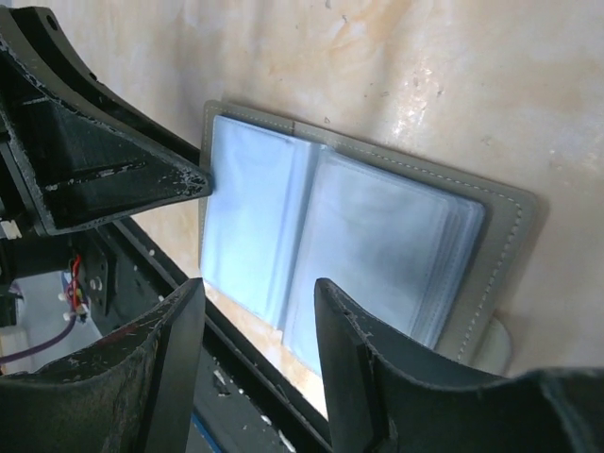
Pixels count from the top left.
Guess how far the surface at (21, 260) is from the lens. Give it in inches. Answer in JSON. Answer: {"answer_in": 14.4}
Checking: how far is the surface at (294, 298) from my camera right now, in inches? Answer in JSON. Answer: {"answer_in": 7.5}
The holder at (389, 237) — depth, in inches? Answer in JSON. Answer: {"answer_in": 5.9}
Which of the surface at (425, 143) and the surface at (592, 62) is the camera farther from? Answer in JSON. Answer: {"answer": "surface at (425, 143)"}
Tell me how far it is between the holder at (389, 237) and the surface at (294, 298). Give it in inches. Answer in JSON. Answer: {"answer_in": 2.4}
